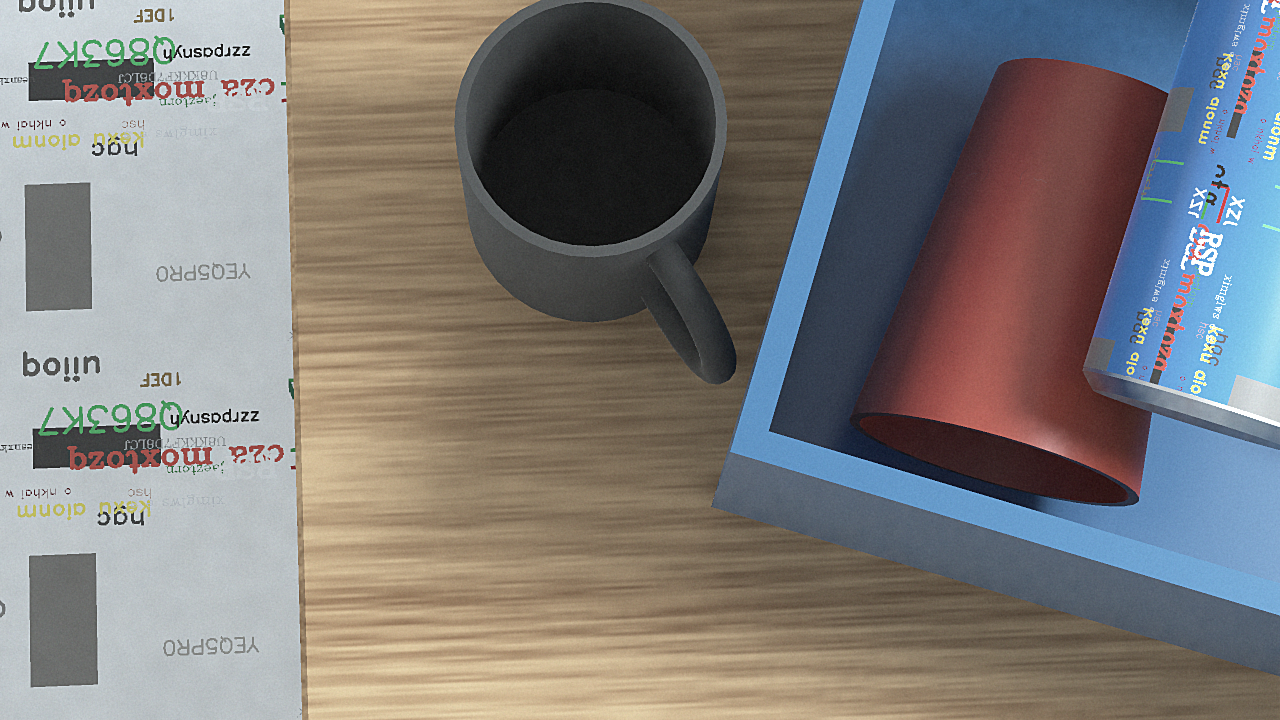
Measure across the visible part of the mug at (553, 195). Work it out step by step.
Physical span ≈ 6.8 cm
Endpoints: (465, 199), (716, 188)
Span in pixels = √((716 − 465)² + (199 − 188)²) = 251 px
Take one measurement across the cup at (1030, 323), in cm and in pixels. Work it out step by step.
Physical span ≈ 13.0 cm
Endpoints: (987, 482), (1100, 68)
Span in pixels = √((1100 − 987)² + (482 − 68)²) = 429 px
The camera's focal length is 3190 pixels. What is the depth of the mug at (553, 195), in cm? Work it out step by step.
Distance = focal length × physical span ÷ span in pixels = 3190 × 6.8 ÷ 251 = 86.4 cm
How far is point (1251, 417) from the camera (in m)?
0.813
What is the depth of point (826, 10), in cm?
96.6
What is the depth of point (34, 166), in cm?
169.5
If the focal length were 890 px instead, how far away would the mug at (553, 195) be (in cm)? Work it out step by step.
Distance = focal length × physical span ÷ span in pixels = 890 × 6.8 ÷ 251 = 24.1 cm
